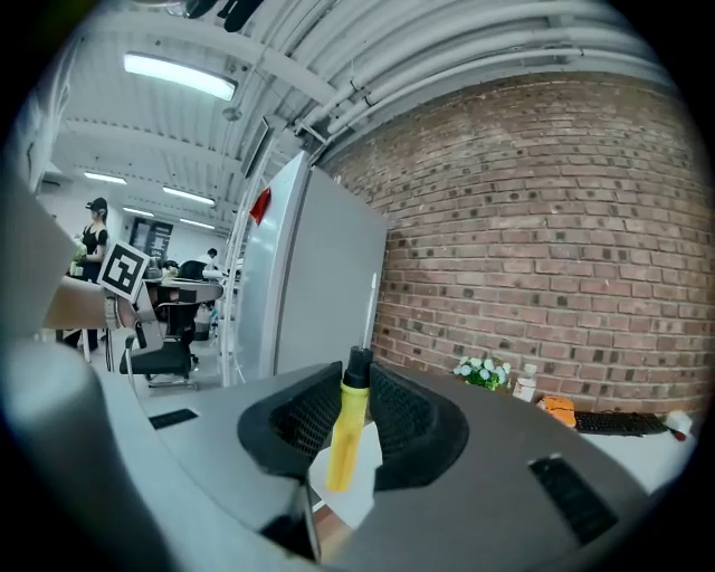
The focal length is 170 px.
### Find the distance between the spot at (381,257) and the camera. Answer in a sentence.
It's 0.852 m away.

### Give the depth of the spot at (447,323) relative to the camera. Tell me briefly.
Roughly 0.653 m from the viewpoint.

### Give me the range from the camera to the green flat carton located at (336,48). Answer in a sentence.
I can't see the green flat carton here.

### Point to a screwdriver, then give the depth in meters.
(344,435), 0.099 m

